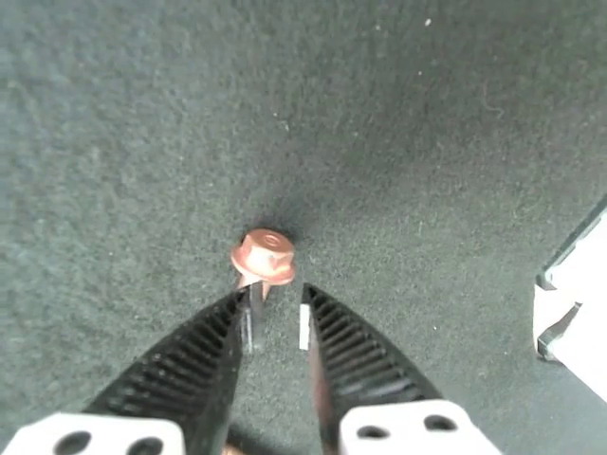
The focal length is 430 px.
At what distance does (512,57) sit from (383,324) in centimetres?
11.2

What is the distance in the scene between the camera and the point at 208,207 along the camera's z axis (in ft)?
0.438

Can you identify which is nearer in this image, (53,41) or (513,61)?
(53,41)

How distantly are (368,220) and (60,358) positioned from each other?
0.117m

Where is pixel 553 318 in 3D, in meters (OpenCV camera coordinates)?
(0.134, 0.050, 0.225)

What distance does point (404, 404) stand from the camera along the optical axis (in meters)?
0.078

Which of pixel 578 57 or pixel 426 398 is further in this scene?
pixel 578 57

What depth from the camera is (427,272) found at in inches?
6.94

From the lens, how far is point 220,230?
139 mm

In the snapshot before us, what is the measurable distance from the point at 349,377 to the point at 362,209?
7.4 cm

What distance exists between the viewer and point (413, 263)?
0.171 meters

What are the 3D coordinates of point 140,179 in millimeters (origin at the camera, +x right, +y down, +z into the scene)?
(-44, -12, 123)

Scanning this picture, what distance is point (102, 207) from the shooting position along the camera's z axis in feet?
0.408

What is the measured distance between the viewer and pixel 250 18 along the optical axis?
0.365 ft

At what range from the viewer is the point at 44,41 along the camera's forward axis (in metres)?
0.101

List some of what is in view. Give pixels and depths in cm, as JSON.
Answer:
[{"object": "copper bolt", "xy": [263, 258], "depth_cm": 13.5}]

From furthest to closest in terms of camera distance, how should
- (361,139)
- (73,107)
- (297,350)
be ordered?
(297,350) → (361,139) → (73,107)

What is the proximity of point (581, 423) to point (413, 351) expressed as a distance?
20.1 cm
